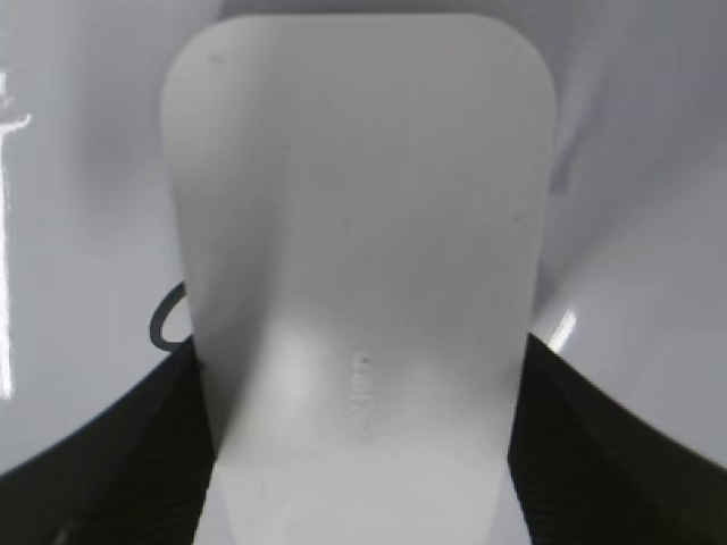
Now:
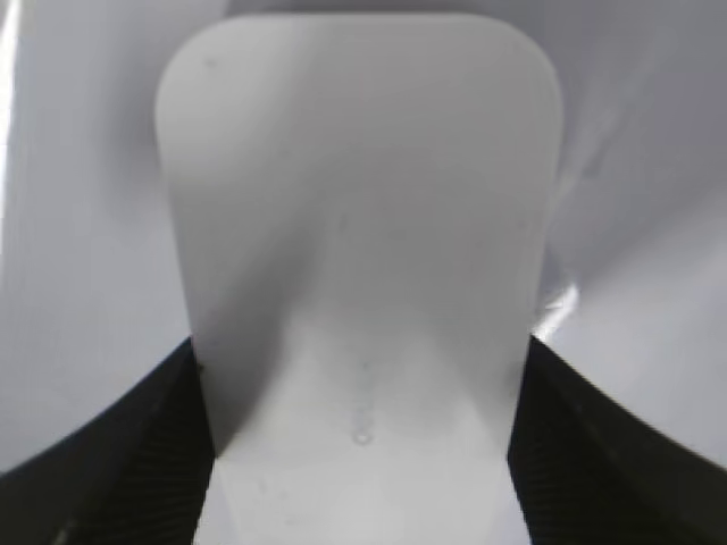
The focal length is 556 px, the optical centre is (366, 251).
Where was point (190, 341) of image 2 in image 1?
on the gripper
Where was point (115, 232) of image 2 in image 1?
out of view
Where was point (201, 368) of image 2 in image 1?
on the gripper
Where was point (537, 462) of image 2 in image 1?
on the gripper
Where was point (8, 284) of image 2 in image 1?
out of view
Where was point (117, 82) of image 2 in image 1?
out of view
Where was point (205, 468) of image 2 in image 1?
on the gripper
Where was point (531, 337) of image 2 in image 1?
on the gripper
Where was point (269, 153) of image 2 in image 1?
out of view
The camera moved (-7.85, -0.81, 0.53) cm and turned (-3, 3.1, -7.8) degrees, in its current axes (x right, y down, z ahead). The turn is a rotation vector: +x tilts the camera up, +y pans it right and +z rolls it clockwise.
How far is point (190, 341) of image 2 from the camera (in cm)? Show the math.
In image 1: it moves with the camera, so can't triangulate
Depth by eye ≈ 11.1 cm
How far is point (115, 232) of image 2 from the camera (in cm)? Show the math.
In image 1: out of view, so can't triangulate
Depth by eye ≈ 13.9 cm
